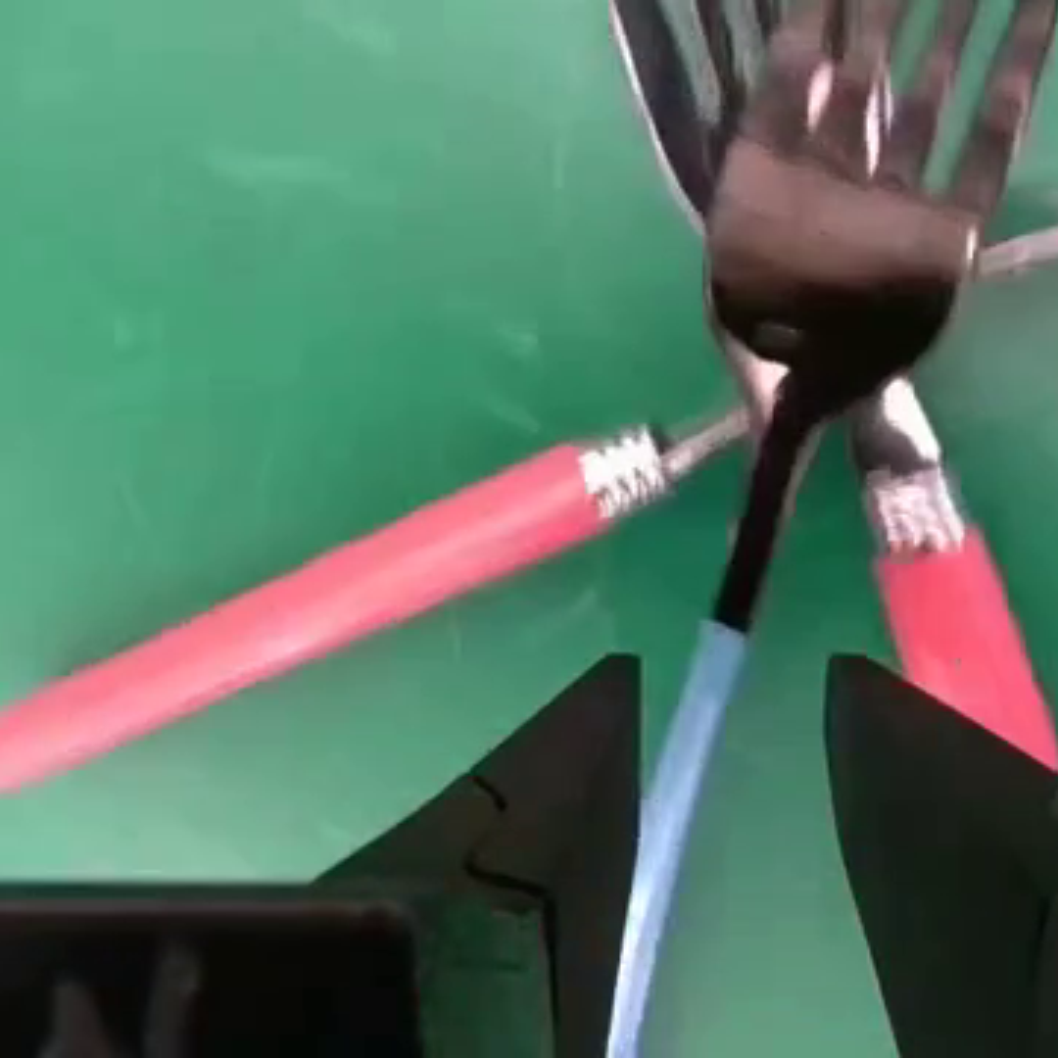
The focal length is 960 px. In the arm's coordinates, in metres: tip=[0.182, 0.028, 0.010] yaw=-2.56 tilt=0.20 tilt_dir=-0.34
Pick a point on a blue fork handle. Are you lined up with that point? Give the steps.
Blue fork handle: at (680, 771)
Spot straight below the gripper: (746, 649)
Gap right in the image: about -0.008 m
Gap up in the image: about -0.018 m
Image right, in the arm's axes = (cos(yaw), sin(yaw)) = (cos(-2.56), sin(-2.56)) = (-0.836, -0.549)
Image up, in the arm's axes = (-sin(yaw), cos(yaw)) = (0.549, -0.836)
Move = gap right * image right + gap up * image up = -0.008 * (-0.836, -0.549) + (-0.018) * (0.549, -0.836) = (-0.003, 0.019) m
New position = tip + move = (0.182, 0.028) + (-0.003, 0.019) = (0.179, 0.047) m
Distance to move = sqrt((-0.003)^2 + 0.019^2) = 0.019 m
Lined up (within 0.02 m)? 0.019 < 0.02, so yes
